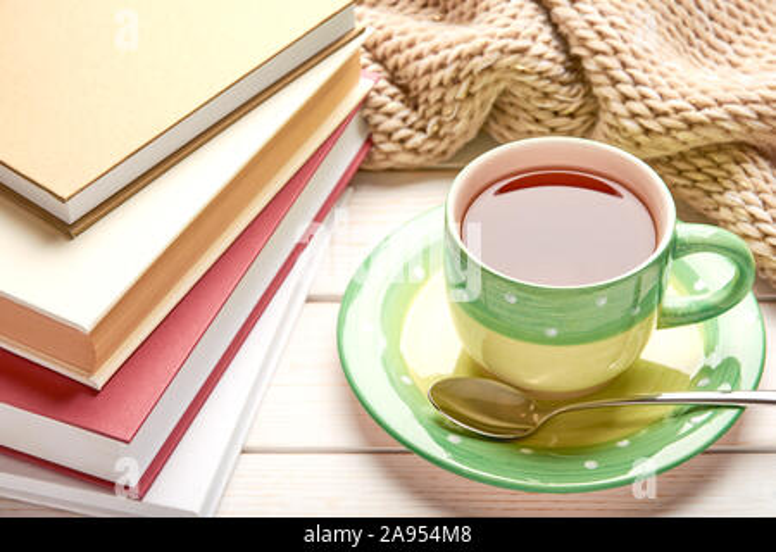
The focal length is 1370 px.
I'd like the distance from the camera to the green polka dot cup near column 585, row 313.
1: 18.1 inches 2: 8.4 inches
=> 1
What is the depth value of the green saucer near column 569, row 442?
1: 19.2 inches 2: 59.7 inches 3: 10.9 inches 4: 33.8 inches
=> 1
Let's figure out how wide the green polka dot cup near column 585, row 313 is.
1: 3.5 inches 2: 1.8 inches
=> 1
What does the green saucer near column 569, row 442 measure lengthwise?
1: 3.3 inches 2: 1.9 inches 3: 5.9 inches 4: 1.0 inches
=> 3
Give me the range from the camera to the cup handle near column 718, row 297.
1: 19.3 inches 2: 10.1 inches
=> 1
